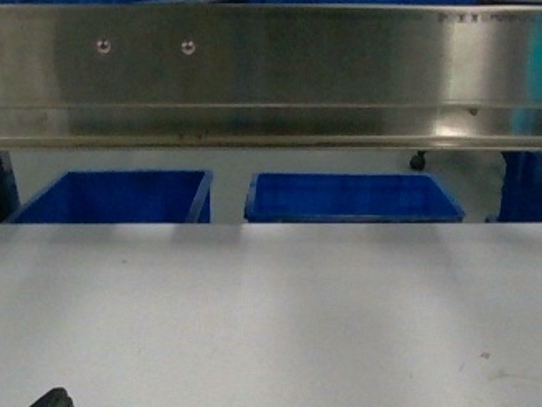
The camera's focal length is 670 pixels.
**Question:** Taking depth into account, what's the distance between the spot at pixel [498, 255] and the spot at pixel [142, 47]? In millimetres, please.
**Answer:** The spot at pixel [142, 47] lies at a distance from the spot at pixel [498, 255] of about 307 millimetres.

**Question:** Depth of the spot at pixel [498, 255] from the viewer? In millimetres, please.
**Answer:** The spot at pixel [498, 255] has a depth from the camera of 520 millimetres.

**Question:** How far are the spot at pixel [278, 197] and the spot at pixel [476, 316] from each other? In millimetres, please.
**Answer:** A straight line from the spot at pixel [278, 197] to the spot at pixel [476, 316] would be 1099 millimetres long.

